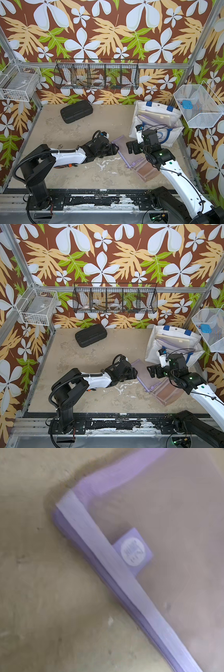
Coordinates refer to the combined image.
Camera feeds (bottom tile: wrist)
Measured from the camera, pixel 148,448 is 159 mm away.
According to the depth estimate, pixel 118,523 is 152 mm from the camera.
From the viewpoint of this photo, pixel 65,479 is 144 mm away.
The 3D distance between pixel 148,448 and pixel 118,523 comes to 48 mm.
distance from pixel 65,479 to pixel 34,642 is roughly 74 mm
